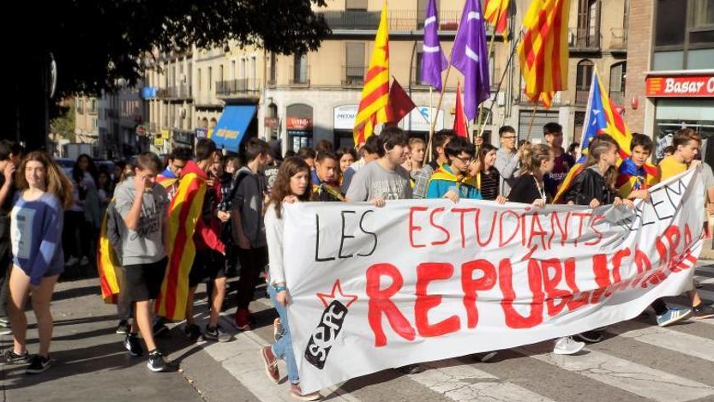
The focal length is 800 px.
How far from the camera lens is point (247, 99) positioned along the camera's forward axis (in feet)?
146

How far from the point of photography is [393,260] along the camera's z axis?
5.98 m

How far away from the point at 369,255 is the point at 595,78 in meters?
6.33

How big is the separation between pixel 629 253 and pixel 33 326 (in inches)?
218

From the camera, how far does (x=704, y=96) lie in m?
18.1

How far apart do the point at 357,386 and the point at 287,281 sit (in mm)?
969

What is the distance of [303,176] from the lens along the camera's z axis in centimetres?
578

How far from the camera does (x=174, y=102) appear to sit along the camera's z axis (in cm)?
6096

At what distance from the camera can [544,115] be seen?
40.0 metres

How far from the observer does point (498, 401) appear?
17.8 ft

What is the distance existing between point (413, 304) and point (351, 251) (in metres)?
0.67

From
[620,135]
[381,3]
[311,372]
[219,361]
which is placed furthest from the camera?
[381,3]

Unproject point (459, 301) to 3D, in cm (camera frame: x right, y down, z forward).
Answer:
(80, 78, 628)

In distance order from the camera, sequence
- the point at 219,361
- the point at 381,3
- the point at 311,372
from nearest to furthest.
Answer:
the point at 311,372 → the point at 219,361 → the point at 381,3

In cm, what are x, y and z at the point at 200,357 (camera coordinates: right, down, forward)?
(-128, 128, 657)

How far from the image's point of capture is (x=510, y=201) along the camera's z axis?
697 centimetres

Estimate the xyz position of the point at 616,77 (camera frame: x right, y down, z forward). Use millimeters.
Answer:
(13243, -6294, 40829)

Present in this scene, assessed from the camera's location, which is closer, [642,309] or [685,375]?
[685,375]

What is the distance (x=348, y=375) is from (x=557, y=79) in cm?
675

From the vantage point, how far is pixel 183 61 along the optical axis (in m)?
59.2

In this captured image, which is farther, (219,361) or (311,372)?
(219,361)

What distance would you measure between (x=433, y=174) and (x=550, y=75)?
469cm

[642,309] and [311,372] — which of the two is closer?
[311,372]
